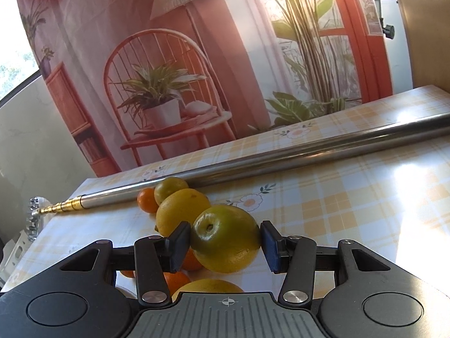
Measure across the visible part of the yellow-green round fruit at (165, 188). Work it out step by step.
Actual span: about 4.3 cm
Edge pixels: (154, 196), (182, 179)
Span in the image = sqrt((182 - 154)^2 + (196 - 179)^2) = 33 px
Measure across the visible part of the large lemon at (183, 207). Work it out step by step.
Actual span: about 6.0 cm
Edge pixels: (155, 222), (206, 196)
Span in the image = sqrt((206 - 155)^2 + (222 - 196)^2) = 57 px
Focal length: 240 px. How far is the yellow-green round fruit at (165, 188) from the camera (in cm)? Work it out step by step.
Distance = focal length * actual span / span in the image = 240 * 4.3 / 33 = 31.3 cm
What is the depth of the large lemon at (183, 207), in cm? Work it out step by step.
Distance = focal length * actual span / span in the image = 240 * 6.0 / 57 = 25.3 cm
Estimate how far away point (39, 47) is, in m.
0.692
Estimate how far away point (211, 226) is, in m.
0.130
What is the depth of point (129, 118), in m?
0.815
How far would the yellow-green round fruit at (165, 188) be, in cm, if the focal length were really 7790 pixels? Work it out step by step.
Distance = focal length * actual span / span in the image = 7790 * 4.3 / 33 = 1015.1 cm
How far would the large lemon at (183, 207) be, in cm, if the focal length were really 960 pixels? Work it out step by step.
Distance = focal length * actual span / span in the image = 960 * 6.0 / 57 = 101.1 cm
